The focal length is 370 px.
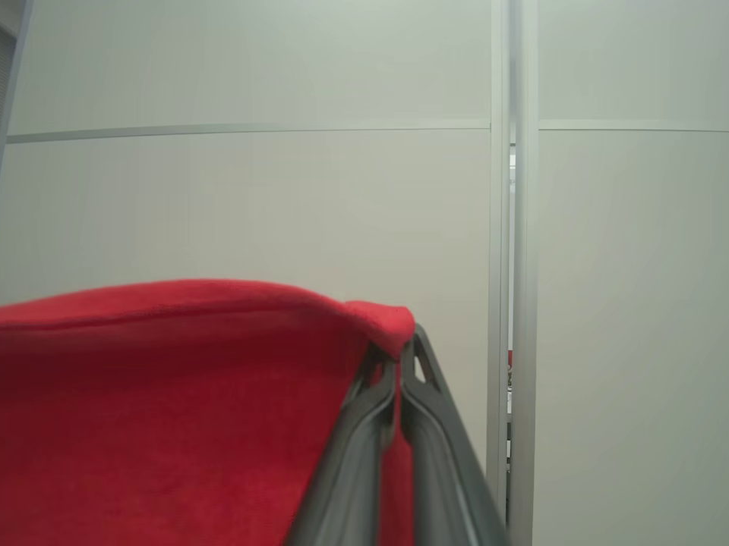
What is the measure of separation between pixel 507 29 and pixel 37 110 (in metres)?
0.696

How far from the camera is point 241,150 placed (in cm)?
54.2

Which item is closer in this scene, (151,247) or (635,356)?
(635,356)

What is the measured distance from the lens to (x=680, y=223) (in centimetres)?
44.8

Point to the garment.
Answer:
(137, 409)

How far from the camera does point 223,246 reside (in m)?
0.531

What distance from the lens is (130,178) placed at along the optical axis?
0.568 m

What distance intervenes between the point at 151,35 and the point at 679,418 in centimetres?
88.9

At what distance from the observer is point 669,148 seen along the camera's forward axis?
45.5cm

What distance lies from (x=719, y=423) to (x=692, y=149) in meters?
0.346

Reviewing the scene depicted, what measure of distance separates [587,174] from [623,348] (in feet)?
0.734

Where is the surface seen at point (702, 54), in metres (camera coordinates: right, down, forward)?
(0.441, -0.289, 0.463)

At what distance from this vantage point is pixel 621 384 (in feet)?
1.387

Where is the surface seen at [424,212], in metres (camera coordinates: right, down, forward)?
(0.079, -0.079, 0.495)

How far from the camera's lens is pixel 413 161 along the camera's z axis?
0.505 meters

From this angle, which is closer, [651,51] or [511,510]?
[511,510]

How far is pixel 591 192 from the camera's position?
461 mm

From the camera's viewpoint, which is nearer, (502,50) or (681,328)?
(681,328)
